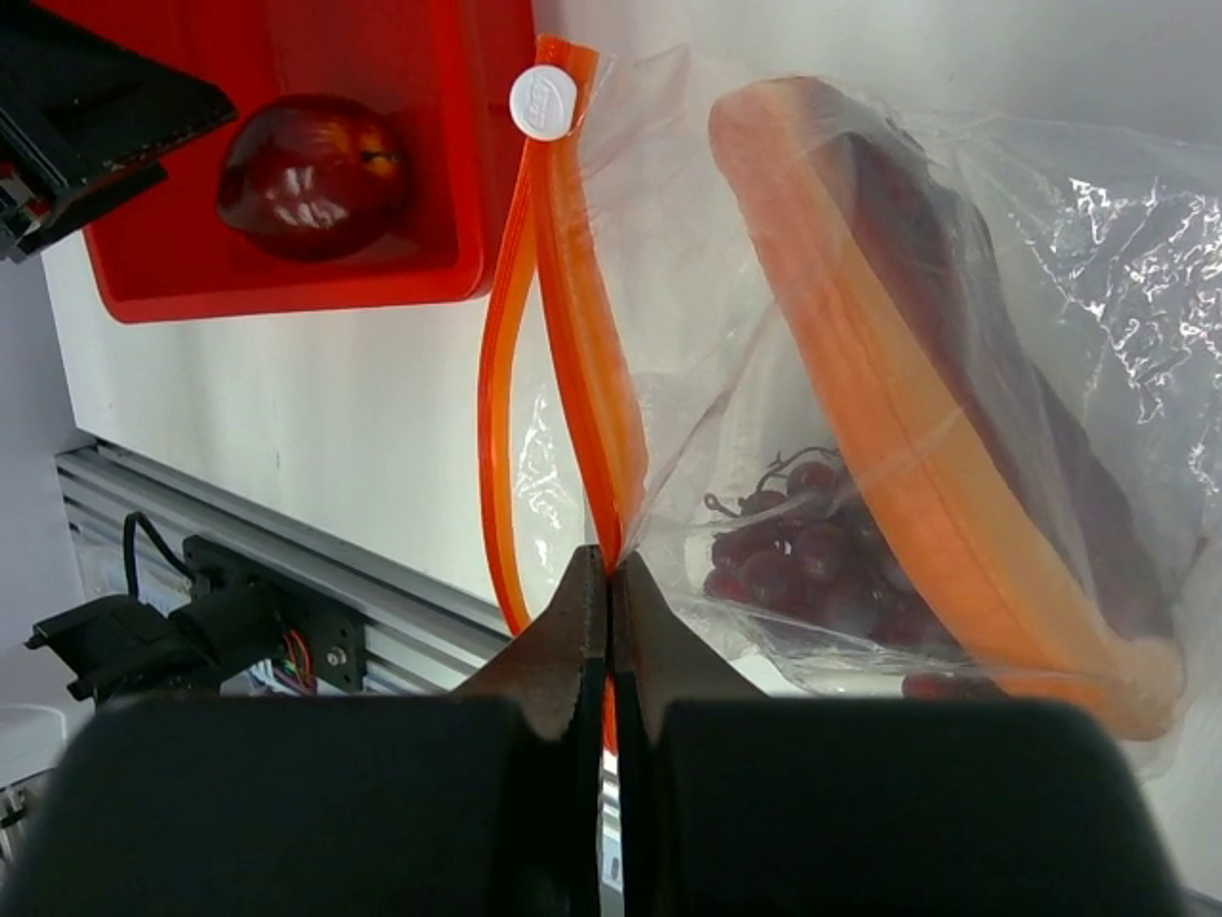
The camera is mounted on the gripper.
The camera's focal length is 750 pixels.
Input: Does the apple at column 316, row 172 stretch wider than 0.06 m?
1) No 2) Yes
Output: 2
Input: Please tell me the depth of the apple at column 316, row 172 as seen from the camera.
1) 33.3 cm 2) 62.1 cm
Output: 1
